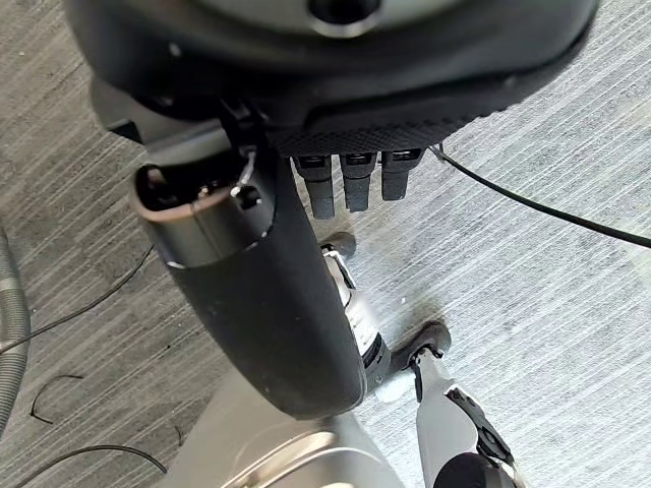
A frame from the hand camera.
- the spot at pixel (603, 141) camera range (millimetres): 538
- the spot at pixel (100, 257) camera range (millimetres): 568
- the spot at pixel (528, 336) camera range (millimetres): 606
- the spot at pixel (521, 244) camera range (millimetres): 571
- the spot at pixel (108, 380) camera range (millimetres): 603
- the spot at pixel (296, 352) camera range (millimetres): 75
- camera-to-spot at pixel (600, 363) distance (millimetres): 614
